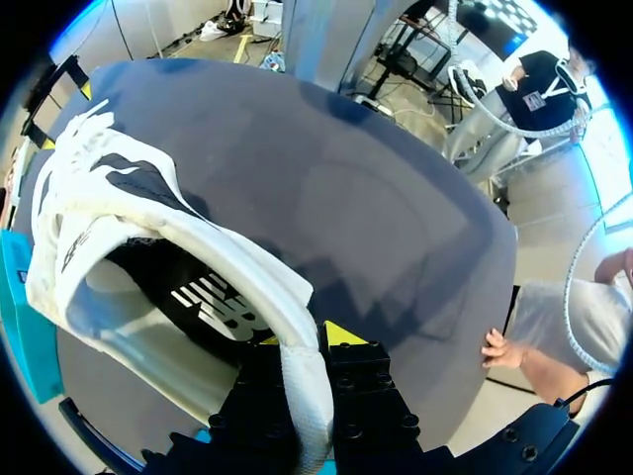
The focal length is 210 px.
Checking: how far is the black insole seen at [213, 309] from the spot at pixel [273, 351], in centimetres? Best guess: 5.0 centimetres.
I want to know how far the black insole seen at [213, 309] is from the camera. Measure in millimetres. 111 millimetres.
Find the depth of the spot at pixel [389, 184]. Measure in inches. It's 12.5 inches away.
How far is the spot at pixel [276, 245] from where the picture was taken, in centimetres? Estimated at 26.8 centimetres.
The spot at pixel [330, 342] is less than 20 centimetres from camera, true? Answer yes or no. yes
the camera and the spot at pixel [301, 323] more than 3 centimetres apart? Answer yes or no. yes
